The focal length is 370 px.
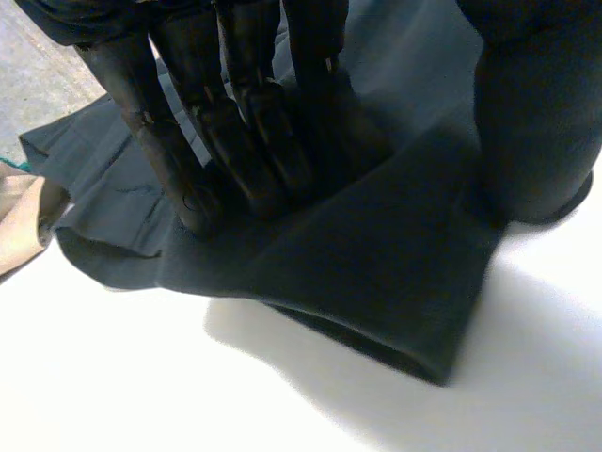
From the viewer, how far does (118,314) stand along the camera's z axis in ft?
0.65

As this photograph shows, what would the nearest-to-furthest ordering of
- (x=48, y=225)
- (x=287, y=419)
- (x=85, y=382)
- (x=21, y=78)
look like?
(x=287, y=419) → (x=85, y=382) → (x=48, y=225) → (x=21, y=78)

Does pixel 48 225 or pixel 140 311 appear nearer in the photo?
pixel 140 311

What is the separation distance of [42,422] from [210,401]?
0.293 feet

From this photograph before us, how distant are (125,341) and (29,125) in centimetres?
56.1

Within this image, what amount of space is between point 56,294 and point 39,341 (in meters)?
0.03

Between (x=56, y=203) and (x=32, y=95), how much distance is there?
14.72 inches

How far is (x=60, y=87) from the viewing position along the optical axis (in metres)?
0.59

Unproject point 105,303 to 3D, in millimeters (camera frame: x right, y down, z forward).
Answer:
(-110, 42, 206)

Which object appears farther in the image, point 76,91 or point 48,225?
point 76,91

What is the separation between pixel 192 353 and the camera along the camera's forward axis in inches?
6.47

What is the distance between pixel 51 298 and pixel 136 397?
11.7 cm

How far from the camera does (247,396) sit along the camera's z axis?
14.4cm

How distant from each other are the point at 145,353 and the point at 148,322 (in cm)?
1.8

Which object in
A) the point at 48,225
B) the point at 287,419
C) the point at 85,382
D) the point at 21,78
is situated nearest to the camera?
the point at 287,419

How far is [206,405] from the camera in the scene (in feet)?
0.48

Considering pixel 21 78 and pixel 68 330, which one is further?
pixel 21 78

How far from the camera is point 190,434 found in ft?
0.47

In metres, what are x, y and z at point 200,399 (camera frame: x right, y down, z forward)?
(-0.041, 0.069, 0.150)

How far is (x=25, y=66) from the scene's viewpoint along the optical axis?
21.87 inches

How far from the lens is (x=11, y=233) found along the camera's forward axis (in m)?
0.28

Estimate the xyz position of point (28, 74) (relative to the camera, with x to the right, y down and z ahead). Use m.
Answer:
(-0.418, -0.236, 0.560)

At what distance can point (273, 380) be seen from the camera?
14.4cm
